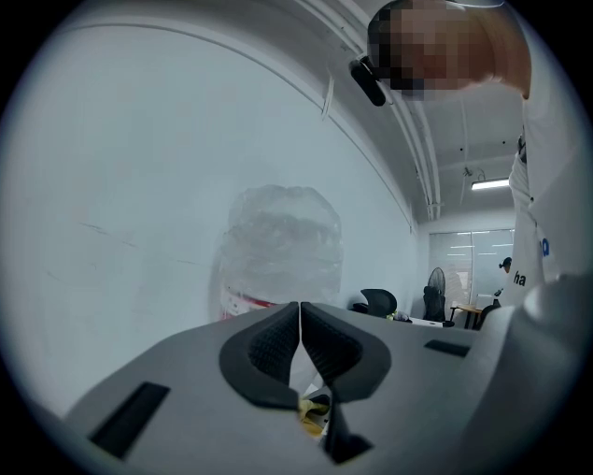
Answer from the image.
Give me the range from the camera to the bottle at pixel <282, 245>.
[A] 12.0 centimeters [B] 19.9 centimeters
[B]
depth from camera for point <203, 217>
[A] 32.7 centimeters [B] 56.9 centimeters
[A]
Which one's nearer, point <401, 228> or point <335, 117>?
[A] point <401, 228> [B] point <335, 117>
[B]
